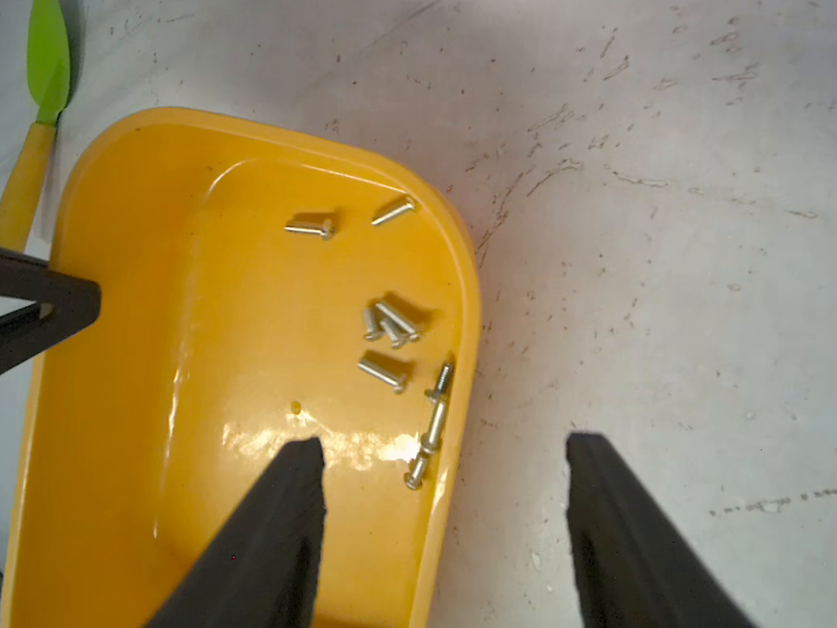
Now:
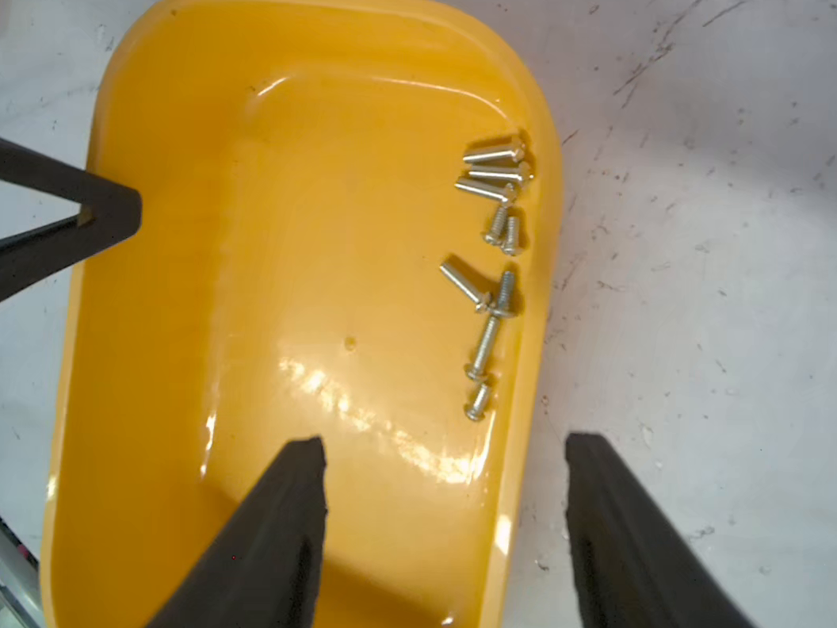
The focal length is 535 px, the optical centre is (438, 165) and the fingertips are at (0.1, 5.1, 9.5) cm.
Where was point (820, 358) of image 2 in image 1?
[656, 480]
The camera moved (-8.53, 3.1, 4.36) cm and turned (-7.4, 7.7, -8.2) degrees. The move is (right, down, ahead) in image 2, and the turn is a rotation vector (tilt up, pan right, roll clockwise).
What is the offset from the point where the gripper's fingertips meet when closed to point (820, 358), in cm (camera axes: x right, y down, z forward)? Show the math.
Same point in image 1: (656, 480)
Lens distortion: small
Corrected for the turn = (656, 480) rotated by (7.4, -7.7, 8.2) degrees = (528, 403)
Disparity in x = 528 − 820 = -292 px
Pixels from centre = 528 − 438 = 90 px
Depth = (focal length × move right − pixels from centre × move ahead) / disparity = (535 × (-8.53) − 90 × 4.36) / (-292) = (-4563.55 − 392.4) / (-292) = -4955.95 / (-292) = 17.0 cm
Right of the camera ≈ 12.2 cm
Down from the camera ≈ 5.7 cm
From the fingertips = (right, down, depth) − fingertips = (12.2, 5.7, 17.0) − (0.1, 5.1, 9.5) = (12.1, 0.6, 7.5) cm
Between the fingers? no
